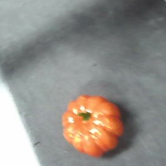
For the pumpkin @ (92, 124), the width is 83 millimetres.
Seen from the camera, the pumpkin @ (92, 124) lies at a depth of 360 millimetres.
